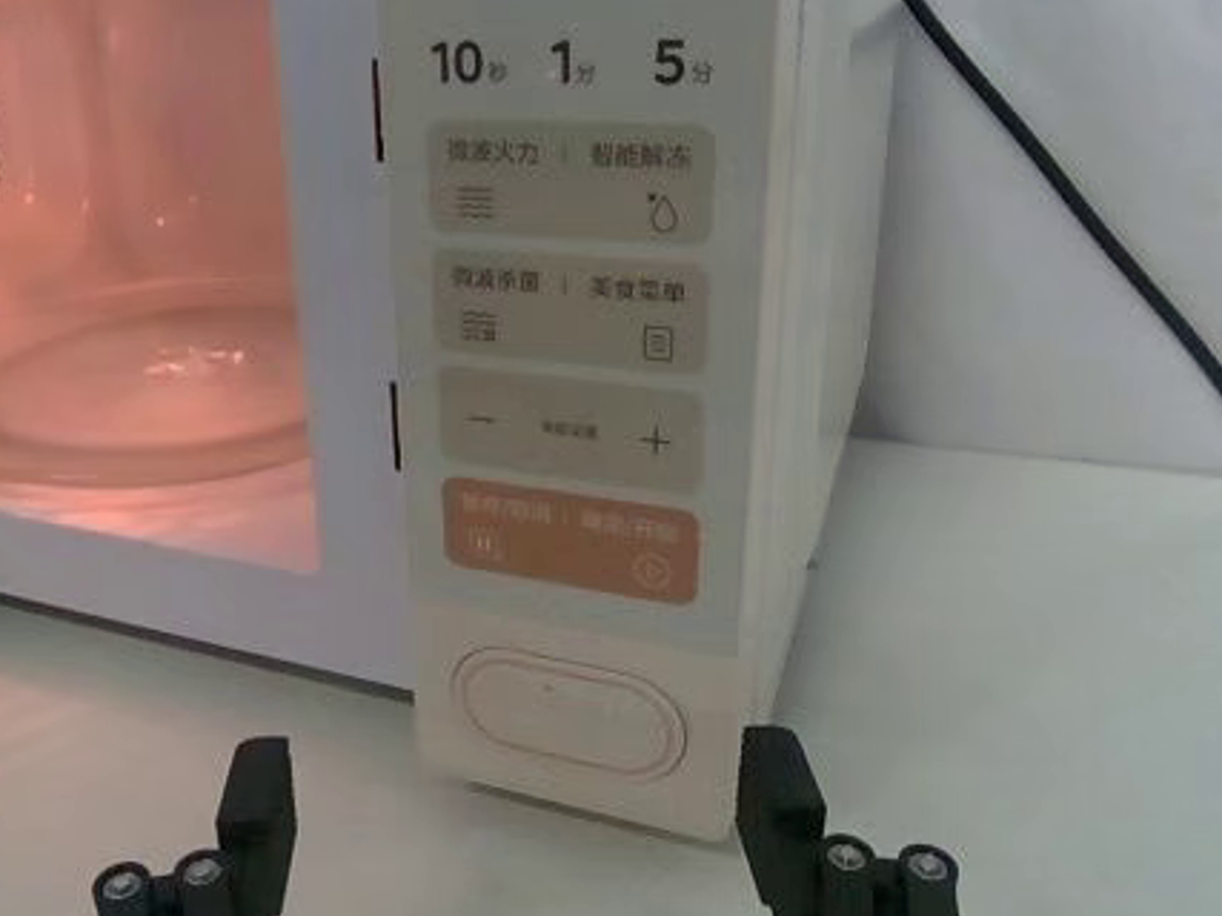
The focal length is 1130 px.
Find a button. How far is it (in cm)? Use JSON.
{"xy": [593, 717], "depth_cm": 26.3}
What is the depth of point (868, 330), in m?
0.50
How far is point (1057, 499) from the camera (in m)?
0.45
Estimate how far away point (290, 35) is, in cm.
23.4
